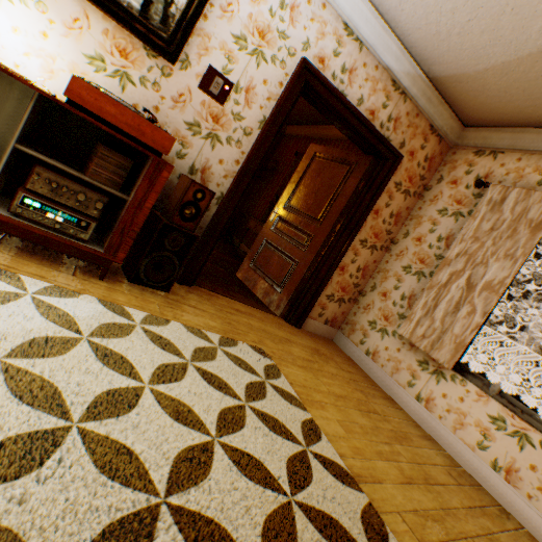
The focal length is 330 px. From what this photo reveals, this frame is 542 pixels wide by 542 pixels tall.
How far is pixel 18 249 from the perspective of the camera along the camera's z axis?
2263mm

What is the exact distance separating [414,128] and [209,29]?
251 centimetres

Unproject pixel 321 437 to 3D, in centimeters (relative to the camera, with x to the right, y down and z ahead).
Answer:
(32, 101, 205)

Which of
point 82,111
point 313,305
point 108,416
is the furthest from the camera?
point 313,305

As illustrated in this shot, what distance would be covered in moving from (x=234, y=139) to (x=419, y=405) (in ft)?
10.4

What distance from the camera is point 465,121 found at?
3849 mm

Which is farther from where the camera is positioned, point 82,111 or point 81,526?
point 82,111

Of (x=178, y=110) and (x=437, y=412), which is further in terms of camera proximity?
(x=437, y=412)

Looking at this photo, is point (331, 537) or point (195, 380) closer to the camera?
point (331, 537)

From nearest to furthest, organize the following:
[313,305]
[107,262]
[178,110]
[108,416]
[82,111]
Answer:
1. [108,416]
2. [82,111]
3. [107,262]
4. [178,110]
5. [313,305]

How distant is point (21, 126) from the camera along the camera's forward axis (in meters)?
2.00

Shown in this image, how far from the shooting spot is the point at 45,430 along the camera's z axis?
1156mm

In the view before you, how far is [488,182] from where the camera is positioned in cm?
359

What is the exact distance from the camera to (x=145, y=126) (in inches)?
87.0

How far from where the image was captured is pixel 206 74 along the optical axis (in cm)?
276

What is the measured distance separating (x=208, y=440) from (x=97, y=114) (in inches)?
78.0

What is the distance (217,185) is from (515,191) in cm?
296

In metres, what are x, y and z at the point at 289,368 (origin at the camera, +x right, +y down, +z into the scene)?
(0.17, 0.82, 2.84)

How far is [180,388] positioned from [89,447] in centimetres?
58

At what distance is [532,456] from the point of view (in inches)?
99.8

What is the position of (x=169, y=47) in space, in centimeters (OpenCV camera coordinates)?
(-79, -175, 257)

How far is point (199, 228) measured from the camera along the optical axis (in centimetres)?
324

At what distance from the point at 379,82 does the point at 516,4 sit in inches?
52.8
